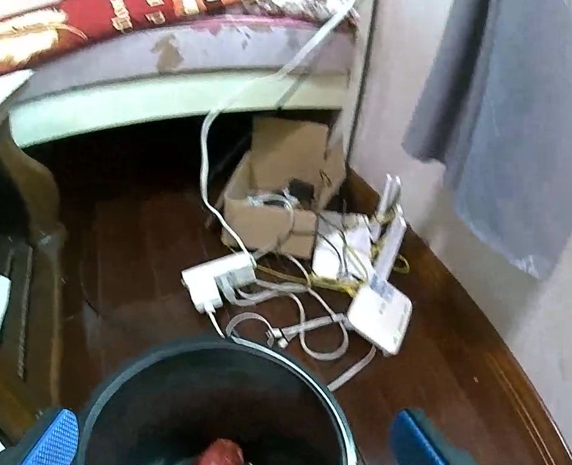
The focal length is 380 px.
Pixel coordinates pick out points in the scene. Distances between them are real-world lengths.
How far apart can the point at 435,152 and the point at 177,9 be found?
1.752 feet

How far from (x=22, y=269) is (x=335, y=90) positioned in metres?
0.817

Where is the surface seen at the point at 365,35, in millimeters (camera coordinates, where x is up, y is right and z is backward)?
(489, 205, -820)

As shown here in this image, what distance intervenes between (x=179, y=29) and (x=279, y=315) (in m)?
0.596

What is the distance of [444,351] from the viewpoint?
667 mm

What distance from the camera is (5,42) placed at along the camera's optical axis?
50.0 cm

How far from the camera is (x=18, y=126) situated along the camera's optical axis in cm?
60.9

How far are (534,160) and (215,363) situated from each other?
0.416 metres

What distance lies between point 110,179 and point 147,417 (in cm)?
86.4

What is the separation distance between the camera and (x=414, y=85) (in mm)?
750

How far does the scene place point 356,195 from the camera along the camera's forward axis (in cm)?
101.4

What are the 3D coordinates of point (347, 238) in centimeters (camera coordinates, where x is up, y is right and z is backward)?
(-1.2, 14.0, -85.0)

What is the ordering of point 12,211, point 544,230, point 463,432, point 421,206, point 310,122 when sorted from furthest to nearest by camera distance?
point 310,122 → point 421,206 → point 12,211 → point 463,432 → point 544,230

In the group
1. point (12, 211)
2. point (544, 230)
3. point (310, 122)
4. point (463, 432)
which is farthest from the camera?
point (310, 122)

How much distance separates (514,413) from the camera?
55.2 centimetres

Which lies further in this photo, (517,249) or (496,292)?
(496,292)

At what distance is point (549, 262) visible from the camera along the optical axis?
36.4cm

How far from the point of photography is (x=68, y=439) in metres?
0.083

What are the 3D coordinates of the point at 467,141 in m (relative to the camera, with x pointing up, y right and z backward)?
(0.135, 0.254, -0.473)

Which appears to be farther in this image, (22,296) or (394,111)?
(394,111)

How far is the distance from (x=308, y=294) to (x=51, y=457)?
0.677m

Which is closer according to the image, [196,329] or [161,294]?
[196,329]

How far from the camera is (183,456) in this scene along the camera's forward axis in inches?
16.96
